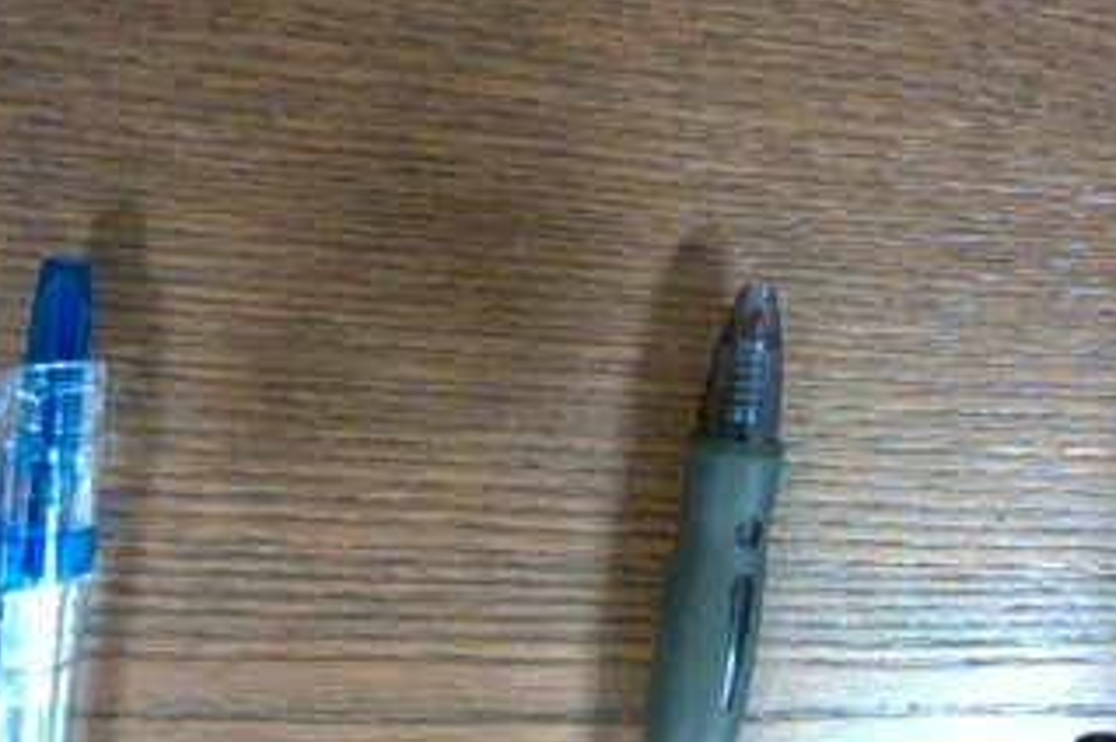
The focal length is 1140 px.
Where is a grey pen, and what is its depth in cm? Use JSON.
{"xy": [732, 467], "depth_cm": 12.5}
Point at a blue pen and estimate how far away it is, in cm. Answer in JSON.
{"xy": [26, 470], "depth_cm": 11.7}
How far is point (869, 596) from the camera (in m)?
0.140
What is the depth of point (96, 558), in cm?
12.8
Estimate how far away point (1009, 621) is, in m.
0.142
